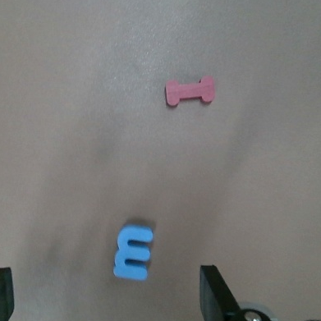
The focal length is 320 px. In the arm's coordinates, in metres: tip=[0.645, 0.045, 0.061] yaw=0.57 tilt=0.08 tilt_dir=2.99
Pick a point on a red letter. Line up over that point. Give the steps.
Red letter: at (189, 91)
Going straight down, the gripper lands at: (117, 235)
Error right in the image ≈ 0.050 m
Error up in the image ≈ 0.099 m
Image right, in the arm's axes = (cos(yaw), sin(yaw)) = (cos(0.57), sin(0.57)) = (0.842, 0.540)
Image up, in the arm's axes = (-sin(yaw), cos(yaw)) = (-0.540, 0.842)
Move = error right * image right + error up * image up = 0.050 * (0.842, 0.540) + 0.099 * (-0.540, 0.842) = (-0.011, 0.110) m
Target = tip + move = (0.645, 0.045) + (-0.011, 0.110) = (0.634, 0.155) m
Distance to move = sqrt((-0.011)^2 + 0.110^2) = 0.111 m
Already lined up (within 0.02 m)? 0.111 >= 0.02, so no
